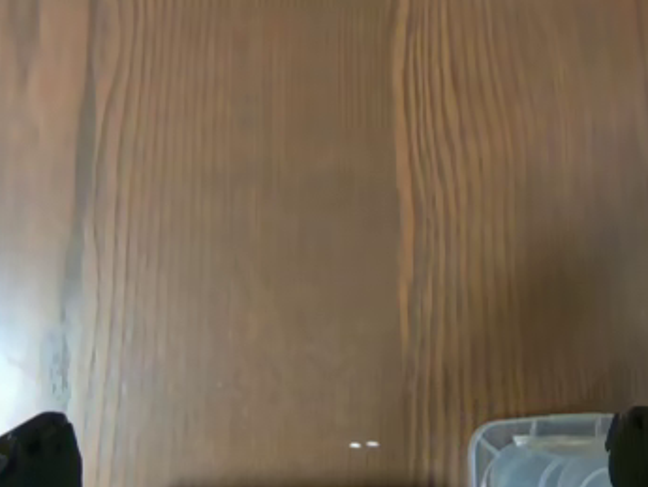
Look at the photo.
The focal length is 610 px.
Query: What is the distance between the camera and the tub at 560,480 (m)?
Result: 0.285 m
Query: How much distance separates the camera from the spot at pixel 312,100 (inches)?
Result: 15.4 in
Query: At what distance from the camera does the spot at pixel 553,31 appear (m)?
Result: 0.437 m
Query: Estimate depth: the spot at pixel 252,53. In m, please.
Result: 0.389 m
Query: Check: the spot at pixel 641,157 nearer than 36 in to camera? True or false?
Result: true
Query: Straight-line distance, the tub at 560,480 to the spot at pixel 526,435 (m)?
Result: 0.097 m
